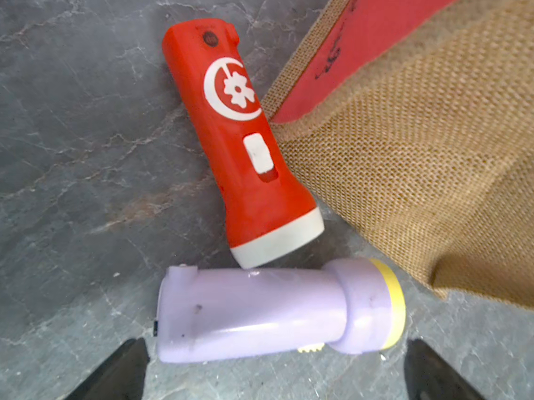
If a spotlight crossed the photo starting at the left edge, would it light the brown jute tote bag at (x=497, y=103) after or before lighting the centre?
Options: after | before
Answer:
after
In image coordinates where y increases downward, which object has the bigger y value: the lilac flashlight at (x=226, y=314) or the red flashlight at (x=274, y=219)?
Options: the lilac flashlight | the red flashlight
Answer:
the lilac flashlight
Rotating the picture 90 degrees counterclockwise, which would sit farther left, the lilac flashlight at (x=226, y=314) or the red flashlight at (x=274, y=219)?
Options: the lilac flashlight | the red flashlight
Answer:
the red flashlight
